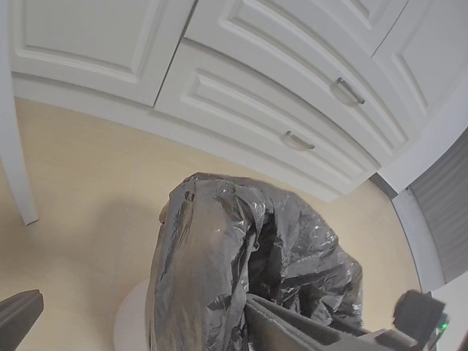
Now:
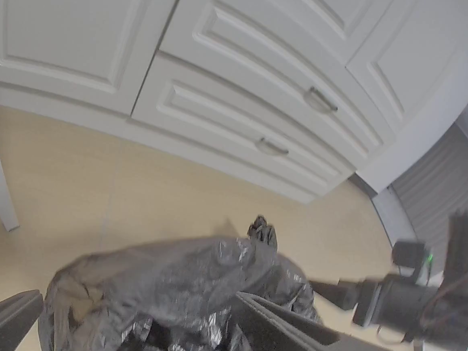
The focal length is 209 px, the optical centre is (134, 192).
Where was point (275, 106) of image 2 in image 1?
[302, 98]
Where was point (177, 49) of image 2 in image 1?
[202, 36]
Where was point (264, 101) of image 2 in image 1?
[291, 92]
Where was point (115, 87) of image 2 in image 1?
[138, 77]
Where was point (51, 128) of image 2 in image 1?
[70, 120]
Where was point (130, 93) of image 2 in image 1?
[153, 83]
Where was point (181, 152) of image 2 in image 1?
[205, 145]
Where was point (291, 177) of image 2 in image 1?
[316, 173]
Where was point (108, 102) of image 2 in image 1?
[129, 93]
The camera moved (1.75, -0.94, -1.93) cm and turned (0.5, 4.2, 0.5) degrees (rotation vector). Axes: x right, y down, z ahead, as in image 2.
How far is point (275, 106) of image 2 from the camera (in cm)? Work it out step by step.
In image 1: (302, 98)
Lens distortion: too large to triangulate
Depth by eye ≈ 41.7 cm
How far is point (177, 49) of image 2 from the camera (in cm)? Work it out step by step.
In image 1: (202, 36)
Lens distortion: too large to triangulate
Depth by eye ≈ 35.7 cm
